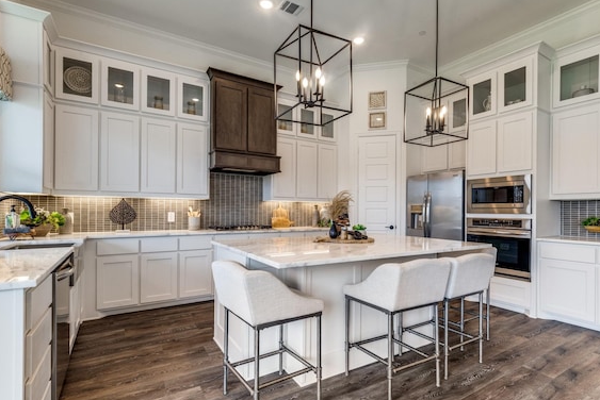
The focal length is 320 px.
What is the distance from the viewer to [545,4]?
362 cm

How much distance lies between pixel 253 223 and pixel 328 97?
2.59m

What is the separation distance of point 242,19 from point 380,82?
2.28 metres

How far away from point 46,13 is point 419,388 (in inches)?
171

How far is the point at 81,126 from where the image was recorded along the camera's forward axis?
3609 millimetres

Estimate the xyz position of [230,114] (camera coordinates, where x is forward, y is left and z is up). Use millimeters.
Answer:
(4360, 920, 1142)

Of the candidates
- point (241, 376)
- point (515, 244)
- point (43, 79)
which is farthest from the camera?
point (515, 244)

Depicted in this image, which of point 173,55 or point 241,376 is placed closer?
point 241,376

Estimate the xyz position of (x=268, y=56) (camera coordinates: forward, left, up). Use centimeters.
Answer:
(493, 48, 216)

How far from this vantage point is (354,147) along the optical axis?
511 cm

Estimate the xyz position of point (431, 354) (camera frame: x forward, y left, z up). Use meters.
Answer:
(2.55, -1.06, -1.25)

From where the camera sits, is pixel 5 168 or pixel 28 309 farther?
pixel 5 168

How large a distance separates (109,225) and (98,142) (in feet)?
3.30

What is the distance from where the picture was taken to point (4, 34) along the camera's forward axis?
2.89 metres

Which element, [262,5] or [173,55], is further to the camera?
[173,55]

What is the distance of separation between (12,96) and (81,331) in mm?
2231

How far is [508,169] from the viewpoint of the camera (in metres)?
3.71

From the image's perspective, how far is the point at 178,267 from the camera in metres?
3.87

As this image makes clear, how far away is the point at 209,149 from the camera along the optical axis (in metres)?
4.38

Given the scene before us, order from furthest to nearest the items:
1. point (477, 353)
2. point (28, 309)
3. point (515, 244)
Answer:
point (515, 244) → point (477, 353) → point (28, 309)

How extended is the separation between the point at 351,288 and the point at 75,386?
76.7 inches

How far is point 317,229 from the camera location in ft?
16.2

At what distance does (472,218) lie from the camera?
4.01 metres
